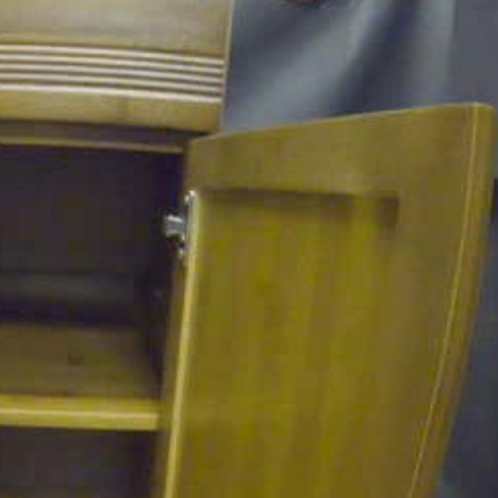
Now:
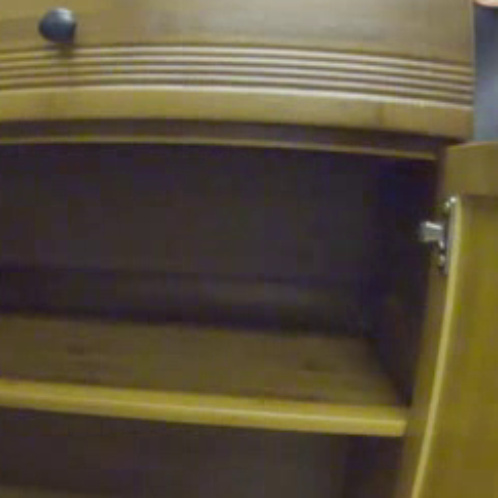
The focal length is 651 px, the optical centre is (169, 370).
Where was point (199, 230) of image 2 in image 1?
out of view
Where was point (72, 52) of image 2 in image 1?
out of view
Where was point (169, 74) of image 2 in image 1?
out of view
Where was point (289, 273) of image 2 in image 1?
[63, 267]
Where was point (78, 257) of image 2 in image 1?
out of view
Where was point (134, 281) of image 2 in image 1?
out of view
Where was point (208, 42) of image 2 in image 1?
out of view
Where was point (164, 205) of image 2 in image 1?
out of view
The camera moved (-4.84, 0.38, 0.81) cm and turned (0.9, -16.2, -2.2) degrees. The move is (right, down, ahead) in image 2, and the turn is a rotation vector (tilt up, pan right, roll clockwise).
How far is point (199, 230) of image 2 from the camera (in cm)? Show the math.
Same point in image 1: out of view, so can't triangulate
Estimated depth ≈ 79.2 cm
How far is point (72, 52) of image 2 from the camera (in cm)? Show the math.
Same point in image 1: out of view, so can't triangulate
Estimated depth ≈ 39.6 cm
